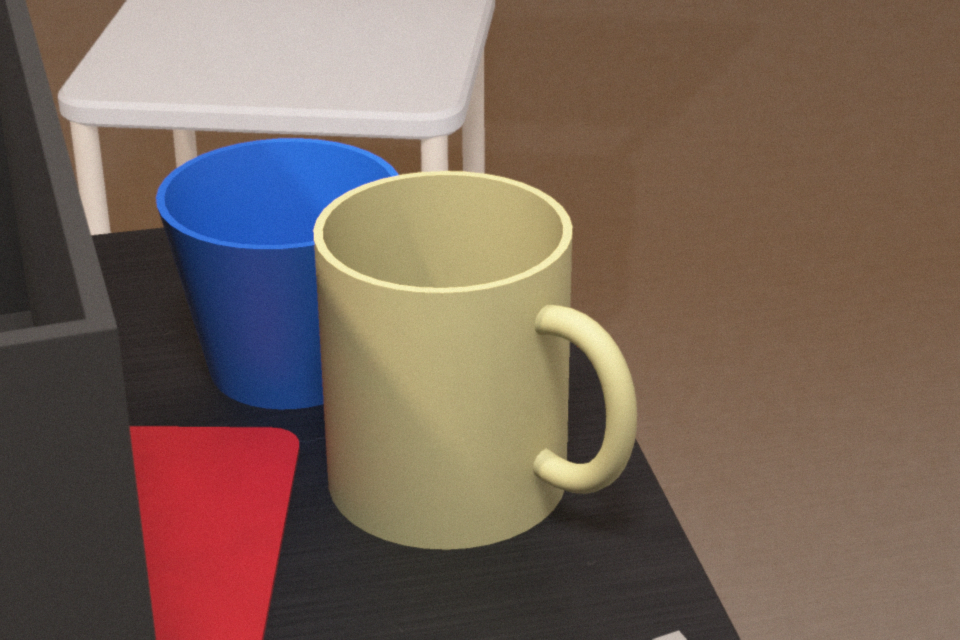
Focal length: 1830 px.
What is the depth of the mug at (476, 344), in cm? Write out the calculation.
True size: about 13.0 cm
Endpoints: (466, 172), (488, 544)
Size in the image = sqrt((488 - 466)^2 + (544 - 172)^2) = 373 px
Distance = focal length * true size / size in the image = 1830 * 13.0 / 373 = 63.8 cm
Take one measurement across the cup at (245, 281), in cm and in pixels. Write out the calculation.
True size: about 10.1 cm
Endpoints: (213, 381), (292, 139)
Size in the image = sqrt((292 - 213)^2 + (381 - 139)^2) = 255 px
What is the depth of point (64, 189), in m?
0.370
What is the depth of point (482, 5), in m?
2.167
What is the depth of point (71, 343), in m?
0.322
